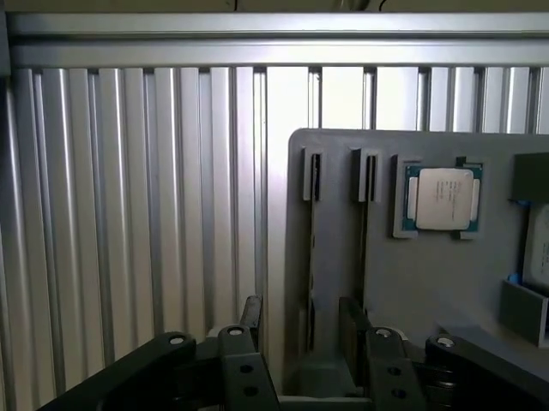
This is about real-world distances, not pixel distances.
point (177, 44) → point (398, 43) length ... 0.159 m
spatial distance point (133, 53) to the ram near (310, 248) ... 0.190 m
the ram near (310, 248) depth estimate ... 0.244 m
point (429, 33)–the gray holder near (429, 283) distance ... 0.181 m
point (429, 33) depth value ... 0.239 m
